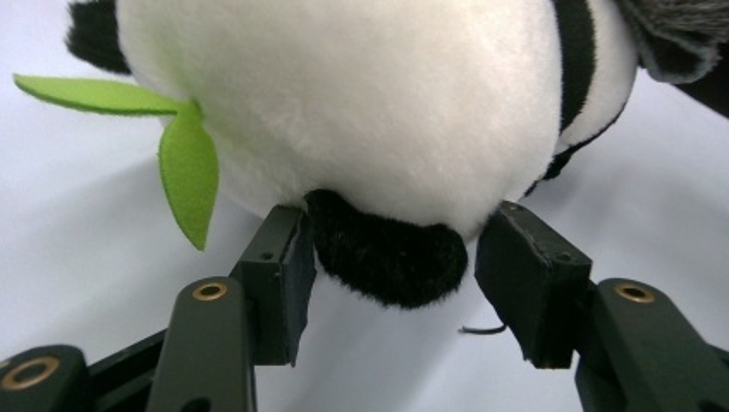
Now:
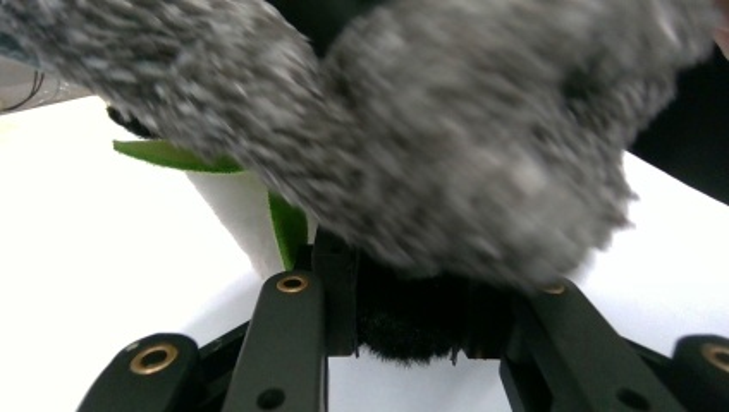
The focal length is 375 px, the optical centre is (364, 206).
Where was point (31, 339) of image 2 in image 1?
[59, 168]
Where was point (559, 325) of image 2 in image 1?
on the gripper
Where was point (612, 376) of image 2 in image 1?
on the gripper
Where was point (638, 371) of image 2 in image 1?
on the gripper
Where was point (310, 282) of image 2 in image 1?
on the gripper
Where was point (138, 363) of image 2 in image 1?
on the gripper
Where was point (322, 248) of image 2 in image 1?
on the gripper
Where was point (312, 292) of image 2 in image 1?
on the gripper
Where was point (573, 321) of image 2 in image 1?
on the gripper
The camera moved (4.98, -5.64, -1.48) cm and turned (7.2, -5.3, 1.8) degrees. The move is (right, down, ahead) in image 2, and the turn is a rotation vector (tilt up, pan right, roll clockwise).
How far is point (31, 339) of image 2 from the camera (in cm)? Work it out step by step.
Match in image 1: (59, 168)
Lens distortion: small
With the camera's turn undone = (59, 168) rotated by (-7.2, 5.3, -1.8) degrees = (113, 225)
Disparity in y = 225 - 339 = -114 px
Pixels from centre = 225 - 206 = 19 px
Depth = (focal length * move down - pixels from centre * move ahead) / disparity = (375 * (-5.64) - 19 * (-1.48)) / (-114) = (-2115 - (-28.12)) / (-114) = -2086.88 / (-114) = 18.3 cm
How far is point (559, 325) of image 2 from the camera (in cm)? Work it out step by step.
Match in image 1: it moves with the camera, so can't triangulate
Depth ~ 6.0 cm
